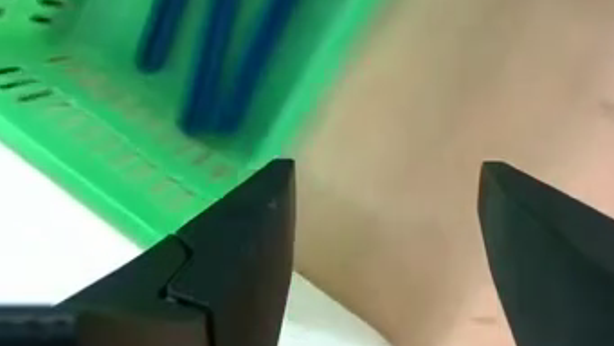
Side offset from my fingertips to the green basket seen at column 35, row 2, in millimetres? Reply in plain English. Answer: Measured left/right from the fingertips, the green basket seen at column 35, row 2 sits 114 millimetres left.
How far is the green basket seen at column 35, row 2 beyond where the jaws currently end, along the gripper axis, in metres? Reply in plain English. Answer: Only counting the approach direction, the green basket seen at column 35, row 2 is forward of the fingertip plane by 0.097 metres.
